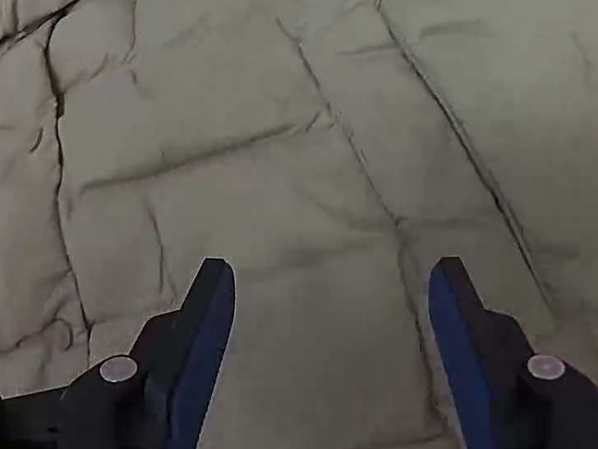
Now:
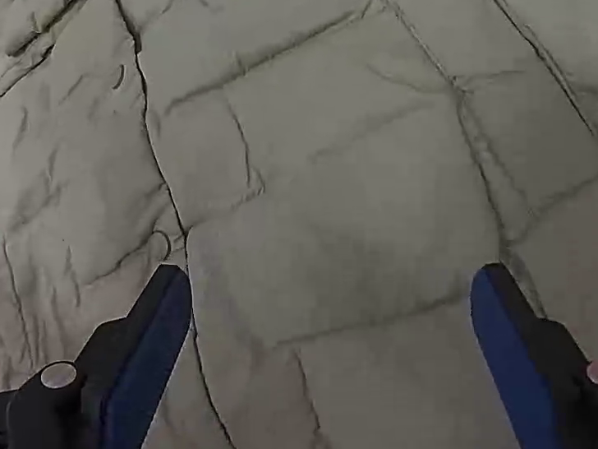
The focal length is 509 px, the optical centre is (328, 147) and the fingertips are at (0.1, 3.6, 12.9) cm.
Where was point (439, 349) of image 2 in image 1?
out of view
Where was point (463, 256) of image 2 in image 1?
[387, 414]
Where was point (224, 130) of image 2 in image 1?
[139, 228]
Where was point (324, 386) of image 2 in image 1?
out of view
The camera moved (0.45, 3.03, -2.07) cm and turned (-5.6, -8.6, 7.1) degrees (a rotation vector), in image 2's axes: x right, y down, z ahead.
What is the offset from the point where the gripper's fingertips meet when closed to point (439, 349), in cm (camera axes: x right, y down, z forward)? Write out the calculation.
Match in image 1: out of view, so can't triangulate
Depth by eye ≈ 18.3 cm
Right of the camera ≈ 4.3 cm
Down from the camera ≈ 7.8 cm
From the fingertips = (right, down, depth) − fingertips = (4.3, 7.8, 18.3) − (0.1, 3.6, 12.9) = (4.2, 4.2, 5.4) cm
Between the fingers? no
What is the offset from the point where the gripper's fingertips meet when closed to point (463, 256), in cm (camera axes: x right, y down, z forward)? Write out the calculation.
Match in image 1: (387, 414)
Lens distortion: too large to triangulate
Depth by eye ≈ 18.5 cm
Right of the camera ≈ 5.1 cm
Down from the camera ≈ 4.2 cm
From the fingertips = (right, down, depth) − fingertips = (5.1, 4.2, 18.5) − (0.1, 3.6, 12.9) = (5.0, 0.6, 5.6) cm
Between the fingers? no
